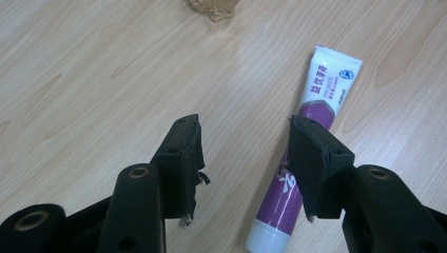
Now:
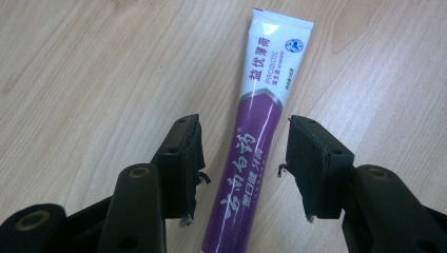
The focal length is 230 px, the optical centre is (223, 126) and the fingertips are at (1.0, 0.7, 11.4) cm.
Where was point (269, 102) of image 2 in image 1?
[325, 110]
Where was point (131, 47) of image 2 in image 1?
[215, 59]
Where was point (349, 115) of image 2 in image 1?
[388, 135]
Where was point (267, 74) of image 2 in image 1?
[324, 90]
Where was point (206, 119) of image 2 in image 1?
[267, 121]
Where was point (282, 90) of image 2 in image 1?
[335, 103]
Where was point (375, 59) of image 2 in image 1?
[411, 95]
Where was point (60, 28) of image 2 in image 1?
[163, 39]
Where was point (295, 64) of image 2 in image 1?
[347, 87]
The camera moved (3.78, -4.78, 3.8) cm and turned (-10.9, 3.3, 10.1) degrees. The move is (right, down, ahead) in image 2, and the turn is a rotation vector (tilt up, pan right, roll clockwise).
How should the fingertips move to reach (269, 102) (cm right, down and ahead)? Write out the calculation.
In image 1: (325, 110)
Lens distortion: small
With the camera's turn undone = (325, 110) rotated by (10.9, -3.3, -10.1) degrees = (305, 49)
Disparity in y = 49 − 102 = -53 px
Pixels from centre = 49 − 126 = -77 px
Depth = (focal length × move down − pixels from centre × move ahead) / disparity = (230 × (-4.78) − (-77) × 3.8) / (-53) = (-1099.4 − (-292.6)) / (-53) = -806.8 / (-53) = 15.2 cm
Right of the camera = (x − centre x) × depth / focal length = (269 − 223) × 15.2 / 230 = 3.0 cm
Down from the camera = (y − centre y) × depth / focal length = (102 − 126) × 15.2 / 230 = -1.6 cm
From the fingertips = (right, down, depth) − fingertips = (3.0, -1.6, 15.2) − (1.0, 0.7, 11.4) = (2.0, -2.3, 3.8) cm
Between the fingers? no
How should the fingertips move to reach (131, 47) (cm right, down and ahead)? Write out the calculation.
In image 1: (215, 59)
Lens distortion: small
With the camera's turn undone = (215, 59) rotated by (10.9, -3.3, -10.1) degrees = (184, 12)
Disparity in x = 184 − 131 = 53 px
Pixels from centre = 184 − 223 = -39 px
Depth = (focal length × move right − pixels from centre × move ahead) / disparity = (230 × 3.78 − (-39) × 3.8) / 53 = (869.4 − (-148.2)) / 53 = 1017.6 / 53 = 19.2 cm
Right of the camera = (x − centre x) × depth / focal length = (131 − 223) × 19.2 / 230 = -7.7 cm
Down from the camera = (y − centre y) × depth / focal length = (47 − 126) × 19.2 / 230 = -6.6 cm
From the fingertips = (right, down, depth) − fingertips = (-7.7, -6.6, 19.2) − (1.0, 0.7, 11.4) = (-8.7, -7.3, 7.8) cm
Between the fingers? no
